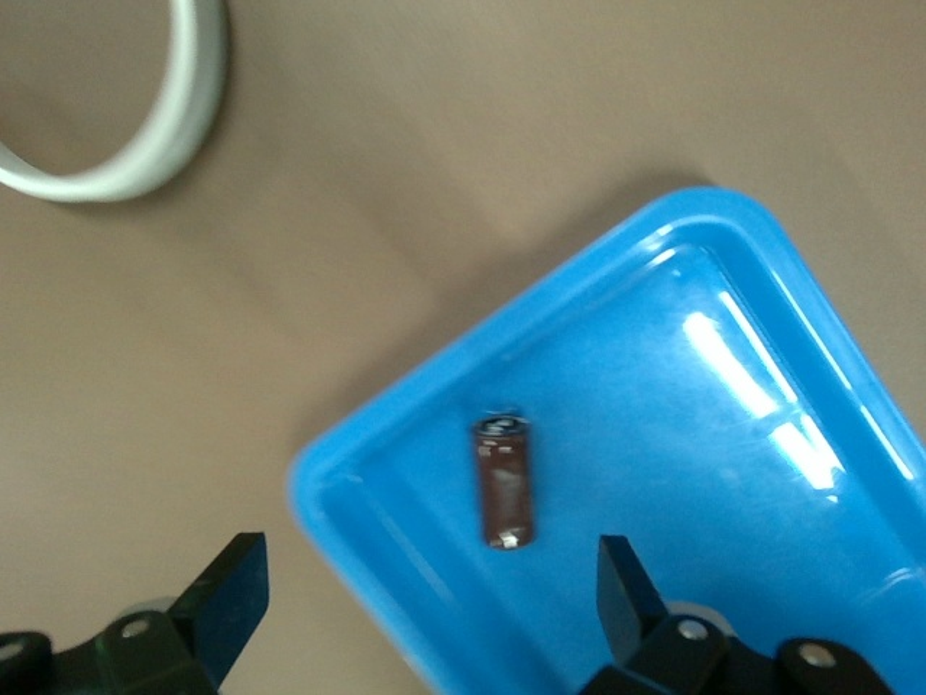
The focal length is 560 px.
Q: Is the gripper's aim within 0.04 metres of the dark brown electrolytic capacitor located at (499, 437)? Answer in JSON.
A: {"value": true}
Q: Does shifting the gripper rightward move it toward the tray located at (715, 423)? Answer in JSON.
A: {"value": true}
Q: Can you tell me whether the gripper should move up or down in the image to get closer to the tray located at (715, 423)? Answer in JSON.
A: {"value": "up"}
